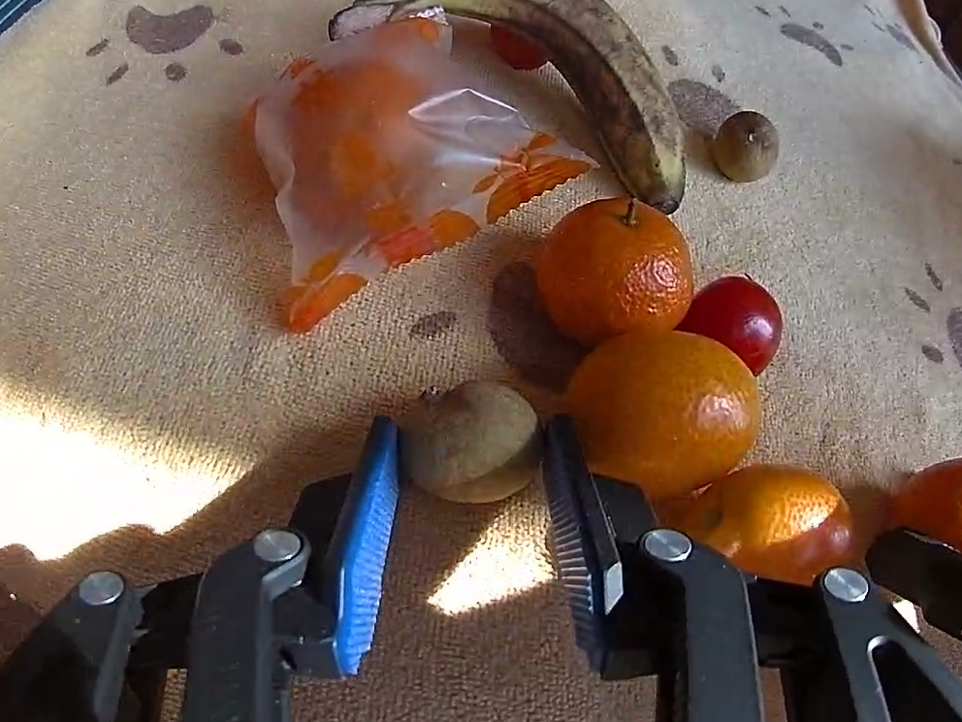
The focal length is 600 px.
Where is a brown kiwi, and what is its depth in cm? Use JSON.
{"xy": [473, 453], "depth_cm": 11.2}
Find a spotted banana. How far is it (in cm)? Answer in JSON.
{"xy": [575, 49], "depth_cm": 19.0}
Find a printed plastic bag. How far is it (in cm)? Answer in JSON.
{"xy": [381, 165], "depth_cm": 13.0}
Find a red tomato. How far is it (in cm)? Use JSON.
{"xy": [735, 320], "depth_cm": 14.0}
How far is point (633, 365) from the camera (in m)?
0.12
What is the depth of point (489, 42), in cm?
23.5
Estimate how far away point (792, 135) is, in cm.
24.1
